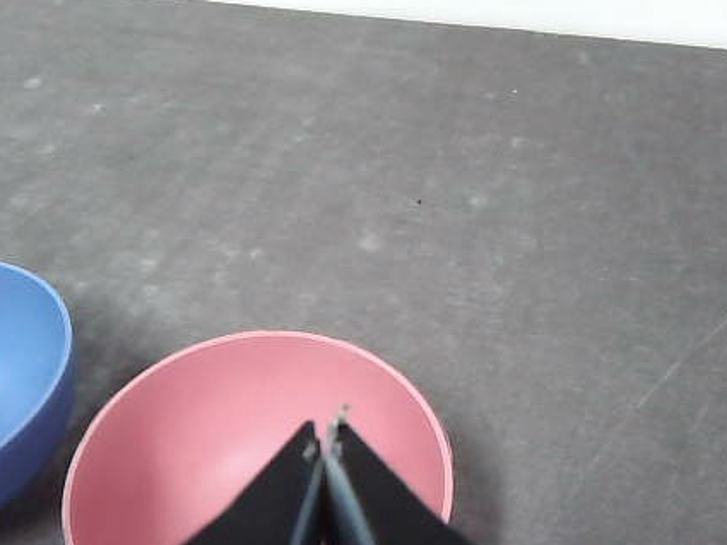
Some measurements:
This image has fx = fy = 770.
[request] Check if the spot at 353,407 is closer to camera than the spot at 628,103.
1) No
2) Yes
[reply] 2)
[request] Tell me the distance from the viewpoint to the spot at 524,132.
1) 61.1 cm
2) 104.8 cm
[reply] 1)
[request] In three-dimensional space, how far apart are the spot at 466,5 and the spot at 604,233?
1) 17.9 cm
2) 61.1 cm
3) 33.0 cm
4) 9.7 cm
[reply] 3)
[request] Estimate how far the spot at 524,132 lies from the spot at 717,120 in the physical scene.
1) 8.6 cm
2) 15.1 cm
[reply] 2)
